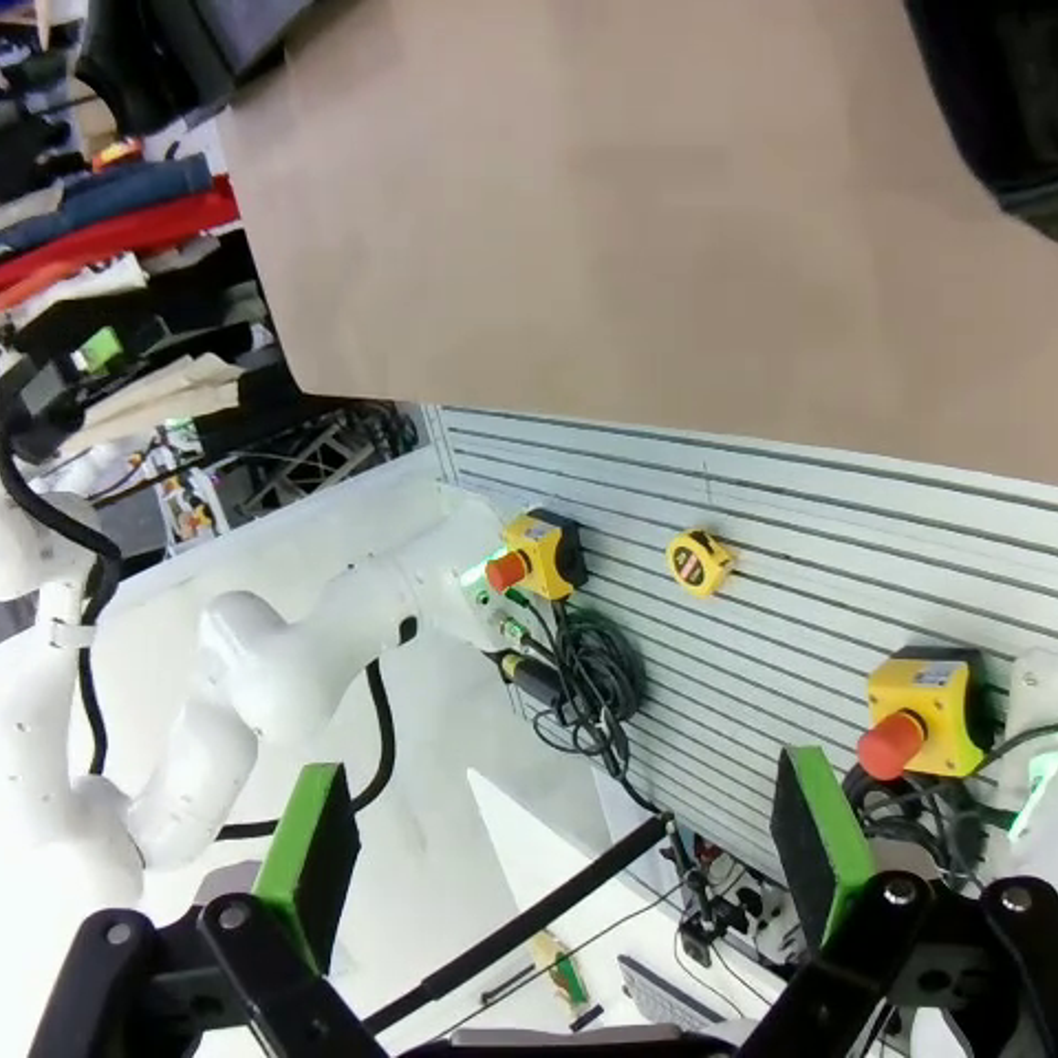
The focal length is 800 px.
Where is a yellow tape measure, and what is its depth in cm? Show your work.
Position in the image: (699, 563)
Opposite edges: (671, 540), (722, 582)
Size in pixels = √((722 − 671)² + (582 − 540)²) = 66 px
Actual size ≈ 6.1 cm
Distance from the camera = focal length × actual size / size in pixels = 800 × 6.1 / 66 = 73.9 cm
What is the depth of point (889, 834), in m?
0.623
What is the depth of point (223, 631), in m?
0.872
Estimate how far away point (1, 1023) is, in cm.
120.4
